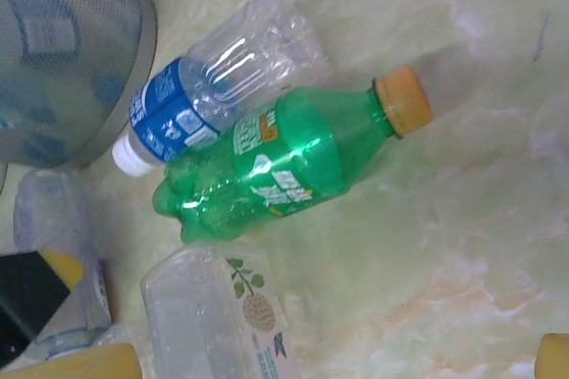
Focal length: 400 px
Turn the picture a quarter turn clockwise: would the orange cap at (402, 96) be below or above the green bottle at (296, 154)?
Below

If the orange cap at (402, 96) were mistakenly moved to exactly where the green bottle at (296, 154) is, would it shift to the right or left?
Left

